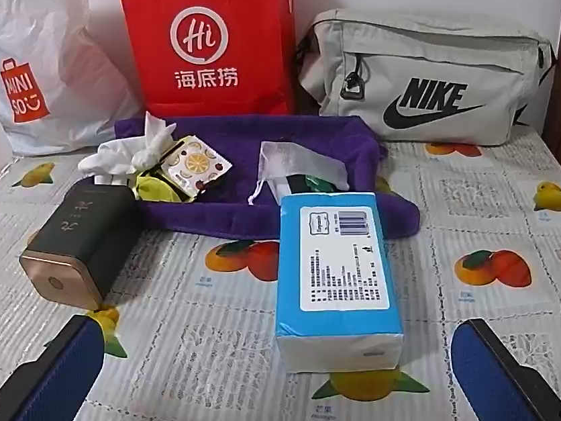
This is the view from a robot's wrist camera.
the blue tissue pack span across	85mm.
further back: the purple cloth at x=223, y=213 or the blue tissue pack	The purple cloth.
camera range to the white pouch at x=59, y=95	523mm.
